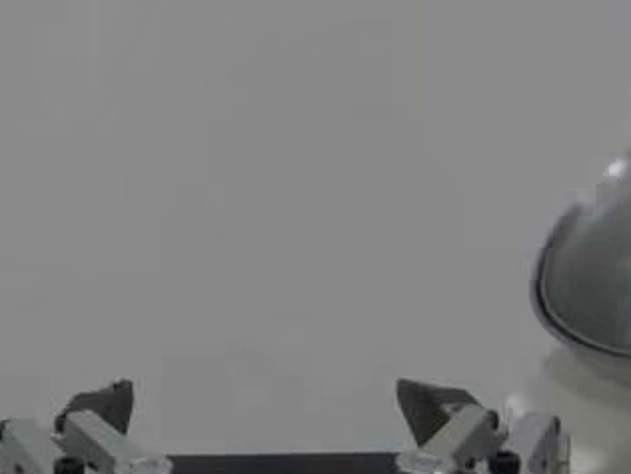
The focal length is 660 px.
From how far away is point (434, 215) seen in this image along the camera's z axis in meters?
0.591

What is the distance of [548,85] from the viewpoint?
59.0 cm

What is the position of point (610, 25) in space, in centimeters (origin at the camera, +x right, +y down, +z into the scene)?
(24.8, -18.0, 59.0)

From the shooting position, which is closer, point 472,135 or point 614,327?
point 614,327

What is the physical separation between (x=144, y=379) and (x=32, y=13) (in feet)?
1.084

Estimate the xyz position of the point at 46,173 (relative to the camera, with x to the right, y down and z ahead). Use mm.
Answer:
(-233, -55, 544)

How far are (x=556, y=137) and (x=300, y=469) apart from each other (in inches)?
19.45

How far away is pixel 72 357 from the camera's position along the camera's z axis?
0.562m

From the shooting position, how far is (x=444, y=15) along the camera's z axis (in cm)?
57.4

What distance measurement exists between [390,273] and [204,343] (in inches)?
6.90

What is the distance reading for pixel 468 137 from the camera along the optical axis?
58.7 cm

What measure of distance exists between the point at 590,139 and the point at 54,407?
0.526m

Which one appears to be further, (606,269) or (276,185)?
(276,185)

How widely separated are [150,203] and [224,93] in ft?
0.374

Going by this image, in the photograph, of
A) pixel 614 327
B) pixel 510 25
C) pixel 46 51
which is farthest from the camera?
pixel 510 25

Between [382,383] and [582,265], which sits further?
[382,383]

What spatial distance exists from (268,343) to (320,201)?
0.133 m

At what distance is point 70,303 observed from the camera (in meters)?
0.557

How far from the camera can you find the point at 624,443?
10.75 inches

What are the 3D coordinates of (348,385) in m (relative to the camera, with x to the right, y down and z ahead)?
(0.028, 0.132, 0.596)

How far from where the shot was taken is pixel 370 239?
1.923 feet

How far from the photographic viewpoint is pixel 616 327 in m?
0.385

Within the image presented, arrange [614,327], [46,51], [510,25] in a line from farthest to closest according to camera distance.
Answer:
[510,25] > [46,51] > [614,327]
